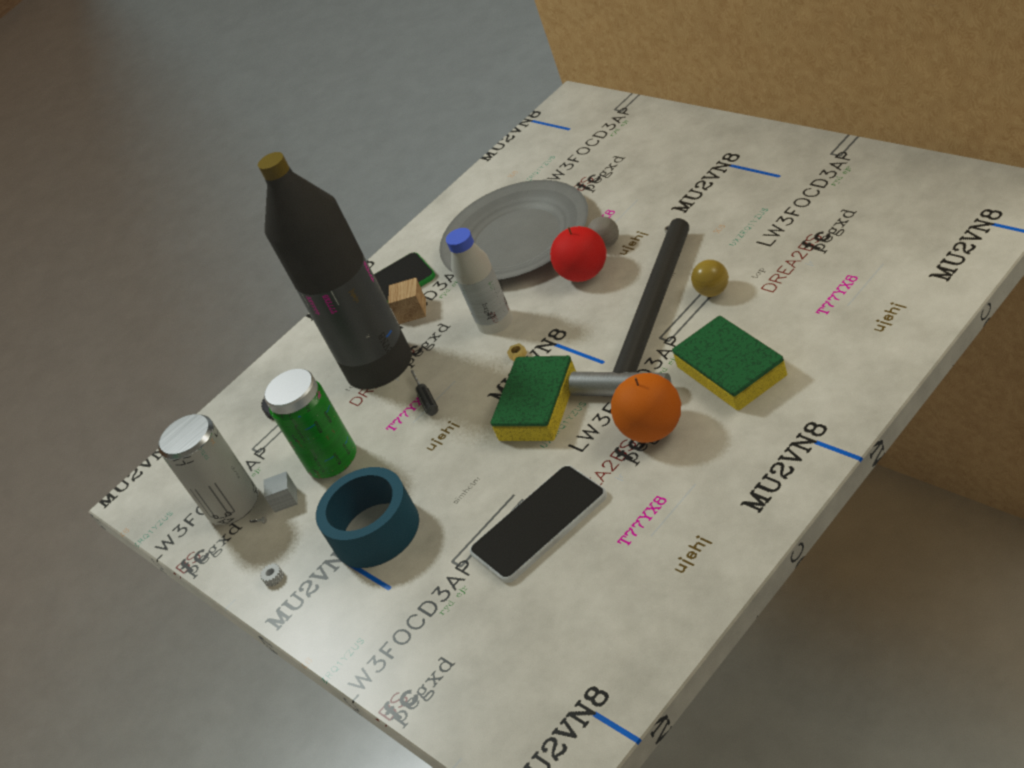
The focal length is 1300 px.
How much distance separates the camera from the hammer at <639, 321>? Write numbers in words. One hundred forty-seven centimetres
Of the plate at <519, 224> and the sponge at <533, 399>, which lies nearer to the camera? The sponge
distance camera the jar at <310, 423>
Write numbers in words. One hundred forty-three centimetres
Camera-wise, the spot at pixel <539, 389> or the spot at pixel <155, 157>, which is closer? The spot at pixel <539, 389>
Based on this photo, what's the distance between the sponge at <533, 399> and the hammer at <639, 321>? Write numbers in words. Sixteen centimetres
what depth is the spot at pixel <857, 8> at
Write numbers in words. One hundred forty-nine centimetres
